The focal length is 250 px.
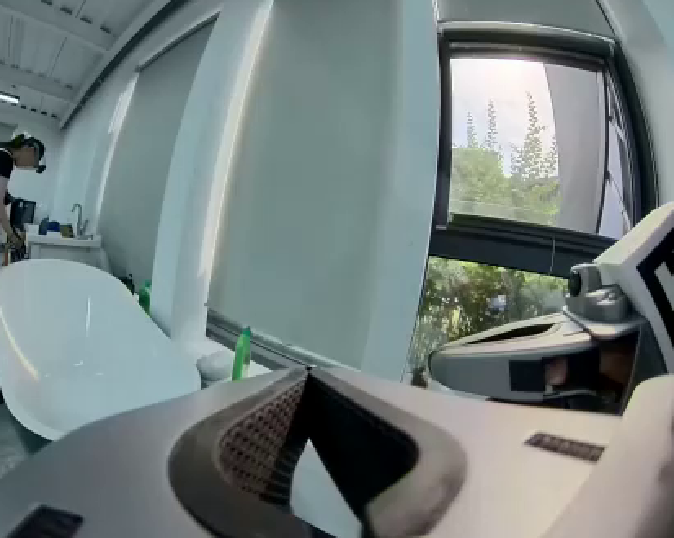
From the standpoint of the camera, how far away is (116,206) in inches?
56.59

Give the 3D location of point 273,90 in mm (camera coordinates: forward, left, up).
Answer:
(892, 260, 782)

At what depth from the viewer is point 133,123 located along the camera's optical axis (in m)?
1.42

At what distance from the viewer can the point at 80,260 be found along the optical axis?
107.9 cm

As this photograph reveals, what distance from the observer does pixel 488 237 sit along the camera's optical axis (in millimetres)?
741

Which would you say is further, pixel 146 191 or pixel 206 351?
pixel 146 191

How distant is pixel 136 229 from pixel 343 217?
4.736 ft

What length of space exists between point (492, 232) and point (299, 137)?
2.459 ft

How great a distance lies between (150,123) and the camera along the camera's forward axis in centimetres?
130.1

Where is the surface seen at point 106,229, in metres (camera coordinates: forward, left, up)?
(1.493, 1.875, 0.301)

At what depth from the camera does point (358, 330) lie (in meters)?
0.76

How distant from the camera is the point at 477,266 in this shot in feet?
2.61

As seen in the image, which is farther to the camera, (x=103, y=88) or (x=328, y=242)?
(x=103, y=88)

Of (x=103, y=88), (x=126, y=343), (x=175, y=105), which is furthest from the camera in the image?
(x=103, y=88)

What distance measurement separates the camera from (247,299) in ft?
3.06

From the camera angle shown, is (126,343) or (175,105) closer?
(126,343)

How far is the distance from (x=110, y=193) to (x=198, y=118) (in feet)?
4.80

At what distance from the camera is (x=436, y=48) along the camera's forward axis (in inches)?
19.35

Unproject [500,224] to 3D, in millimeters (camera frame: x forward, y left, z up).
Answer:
(730, -530, 136)

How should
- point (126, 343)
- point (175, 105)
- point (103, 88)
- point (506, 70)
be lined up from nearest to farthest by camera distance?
point (506, 70) → point (126, 343) → point (175, 105) → point (103, 88)

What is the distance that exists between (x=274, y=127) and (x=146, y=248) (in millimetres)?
1096

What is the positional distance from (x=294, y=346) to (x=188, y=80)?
1733 mm

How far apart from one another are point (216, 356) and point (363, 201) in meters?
0.77
